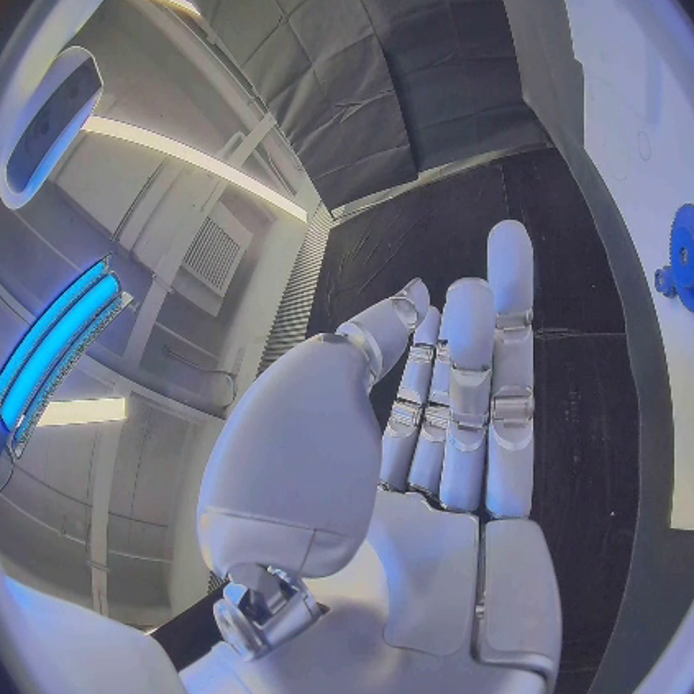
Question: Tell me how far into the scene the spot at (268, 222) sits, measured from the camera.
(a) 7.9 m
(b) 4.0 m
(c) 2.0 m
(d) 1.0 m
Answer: (c)

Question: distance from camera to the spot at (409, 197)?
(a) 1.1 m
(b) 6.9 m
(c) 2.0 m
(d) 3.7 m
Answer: (a)

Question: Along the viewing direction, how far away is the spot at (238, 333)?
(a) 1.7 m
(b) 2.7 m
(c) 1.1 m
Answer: (a)

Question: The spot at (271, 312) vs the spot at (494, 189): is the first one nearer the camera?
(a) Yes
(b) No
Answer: (b)

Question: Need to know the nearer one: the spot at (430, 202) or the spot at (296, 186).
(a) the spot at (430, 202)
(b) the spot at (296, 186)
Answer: (a)

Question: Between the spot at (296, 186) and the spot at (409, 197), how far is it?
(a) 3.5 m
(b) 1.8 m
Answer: (b)

